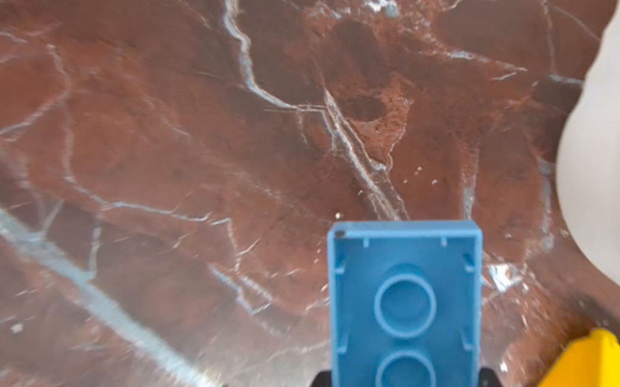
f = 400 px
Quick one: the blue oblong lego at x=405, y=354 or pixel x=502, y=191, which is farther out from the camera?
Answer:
Pixel x=502, y=191 is farther.
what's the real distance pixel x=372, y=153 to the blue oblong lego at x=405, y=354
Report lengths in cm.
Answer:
7.7 centimetres
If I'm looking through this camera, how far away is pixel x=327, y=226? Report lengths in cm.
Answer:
Depth: 15.1 centimetres.
